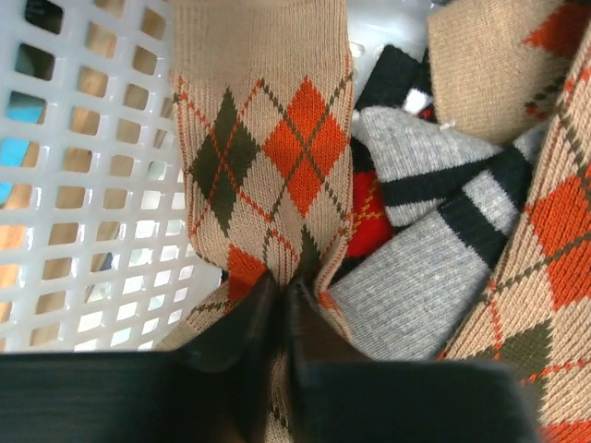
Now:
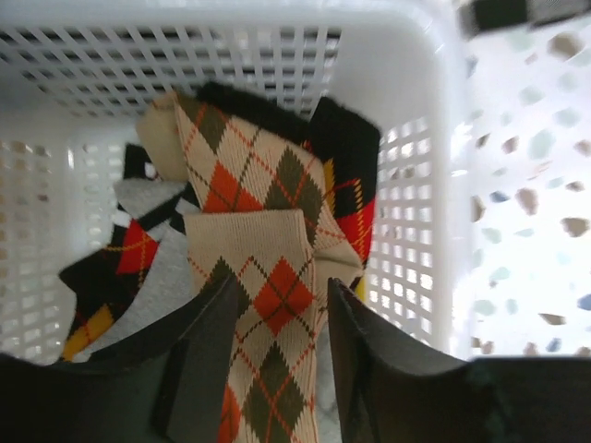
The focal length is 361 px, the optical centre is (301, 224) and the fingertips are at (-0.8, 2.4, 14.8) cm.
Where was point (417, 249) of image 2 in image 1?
out of view
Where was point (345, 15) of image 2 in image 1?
out of view
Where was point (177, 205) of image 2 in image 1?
[473, 181]
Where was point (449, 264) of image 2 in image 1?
out of view
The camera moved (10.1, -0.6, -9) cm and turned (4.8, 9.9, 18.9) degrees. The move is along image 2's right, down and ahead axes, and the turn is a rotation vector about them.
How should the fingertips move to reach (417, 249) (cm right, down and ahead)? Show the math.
Same point in image 1: out of view, so can't triangulate
Depth by eye ≈ 17.1 cm
Right of the camera = (x − centre x) × depth ÷ focal length = (417 − 301) × 17.1 ÷ 361 = 5.5 cm
Down from the camera = (y − centre y) × depth ÷ focal length = (249 − 224) × 17.1 ÷ 361 = 1.2 cm
Offset = (right, down, depth) − fingertips = (5.5, 1.2, 17.1) − (-0.8, 2.4, 14.8) = (6.3, -1.2, 2.3) cm
Between the fingers? no
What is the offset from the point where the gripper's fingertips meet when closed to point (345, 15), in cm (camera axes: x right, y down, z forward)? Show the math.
Same point in image 1: out of view, so can't triangulate
Depth by eye ≈ 14.8 cm
Right of the camera = (x − centre x) × depth ÷ focal length = (345 − 301) × 14.8 ÷ 361 = 1.8 cm
Down from the camera = (y − centre y) × depth ÷ focal length = (15 − 224) × 14.8 ÷ 361 = -8.6 cm
Offset = (right, down, depth) − fingertips = (1.8, -8.6, 14.8) − (-0.8, 2.4, 14.8) = (2.6, -11.0, 0.0) cm
Between the fingers? no
